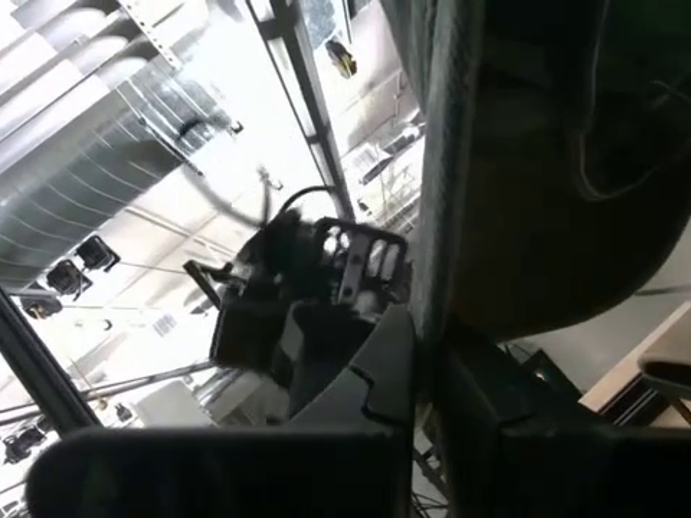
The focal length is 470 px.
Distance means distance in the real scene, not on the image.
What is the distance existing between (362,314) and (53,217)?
86.53 inches

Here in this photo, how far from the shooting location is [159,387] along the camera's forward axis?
3677mm

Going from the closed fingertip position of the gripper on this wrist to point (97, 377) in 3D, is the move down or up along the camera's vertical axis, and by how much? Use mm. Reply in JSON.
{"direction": "down", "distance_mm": 846}

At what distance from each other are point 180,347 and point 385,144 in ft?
7.63

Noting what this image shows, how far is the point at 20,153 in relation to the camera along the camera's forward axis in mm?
1691

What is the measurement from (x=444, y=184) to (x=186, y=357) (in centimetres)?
396.2

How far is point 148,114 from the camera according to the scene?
79.31 inches

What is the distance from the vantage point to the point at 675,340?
257 mm

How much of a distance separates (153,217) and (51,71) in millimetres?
1347

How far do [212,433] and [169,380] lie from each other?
4010 millimetres

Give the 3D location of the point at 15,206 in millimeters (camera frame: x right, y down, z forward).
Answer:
(-1292, -207, 1909)

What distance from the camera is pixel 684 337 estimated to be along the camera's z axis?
0.25 metres

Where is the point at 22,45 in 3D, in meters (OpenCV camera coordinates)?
(-0.996, -0.662, 1.503)

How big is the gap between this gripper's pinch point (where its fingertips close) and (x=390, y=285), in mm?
175

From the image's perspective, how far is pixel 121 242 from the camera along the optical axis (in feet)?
9.44

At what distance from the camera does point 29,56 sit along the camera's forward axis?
154.0 centimetres

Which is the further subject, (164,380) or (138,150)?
(164,380)

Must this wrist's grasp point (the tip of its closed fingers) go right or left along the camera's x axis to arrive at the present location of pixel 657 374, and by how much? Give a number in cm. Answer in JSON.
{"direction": "right", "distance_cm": 17.3}

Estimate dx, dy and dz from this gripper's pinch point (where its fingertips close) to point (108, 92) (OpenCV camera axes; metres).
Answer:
(-0.905, -0.644, 1.696)

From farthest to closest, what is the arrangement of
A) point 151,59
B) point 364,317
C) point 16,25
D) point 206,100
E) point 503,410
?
point 206,100 > point 151,59 > point 16,25 > point 364,317 > point 503,410

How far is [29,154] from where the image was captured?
5.863 ft

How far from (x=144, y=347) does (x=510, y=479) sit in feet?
13.11

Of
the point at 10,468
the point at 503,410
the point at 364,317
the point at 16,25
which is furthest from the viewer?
the point at 10,468

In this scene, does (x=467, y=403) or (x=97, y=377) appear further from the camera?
(x=97, y=377)

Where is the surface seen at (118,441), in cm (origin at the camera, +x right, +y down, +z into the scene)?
(-1.7, 1.3, 3.5)

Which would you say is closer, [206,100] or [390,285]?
[390,285]

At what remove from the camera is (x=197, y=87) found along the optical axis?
2.08 meters
